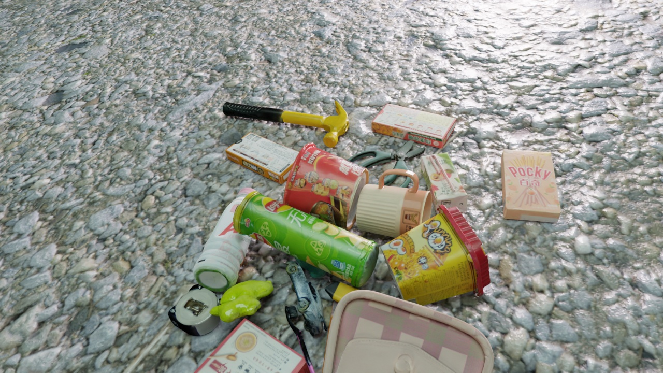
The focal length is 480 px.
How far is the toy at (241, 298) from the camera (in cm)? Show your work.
Edge pixels: (209, 312), (272, 283)
Physical span across the view ~ 10.0 cm
Span in the image = sqrt((272 - 209)**2 + (312 - 283)**2) = 69 px
Depth = focal length * physical span / span in the image = 480 * 10.0 / 69 = 69.6 cm
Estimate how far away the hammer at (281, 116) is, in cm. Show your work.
Edge pixels: (226, 115), (347, 113)
Physical span across the view ~ 26.8 cm
Span in the image = sqrt((347 - 226)**2 + (115 - 113)**2) = 121 px
Depth = focal length * physical span / span in the image = 480 * 26.8 / 121 = 106.3 cm
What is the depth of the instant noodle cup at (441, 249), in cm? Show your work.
Edge pixels: (441, 205), (482, 294)
Physical span across the view ~ 14.0 cm
Span in the image = sqrt((482 - 441)**2 + (294 - 205)**2) = 98 px
Depth = focal length * physical span / span in the image = 480 * 14.0 / 98 = 68.6 cm
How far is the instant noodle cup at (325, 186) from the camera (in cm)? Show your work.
Edge pixels: (290, 170), (358, 198)
Physical span across the view ~ 12.4 cm
Span in the image = sqrt((358 - 290)**2 + (198 - 170)**2) = 74 px
Depth = focal length * physical span / span in the image = 480 * 12.4 / 74 = 80.4 cm
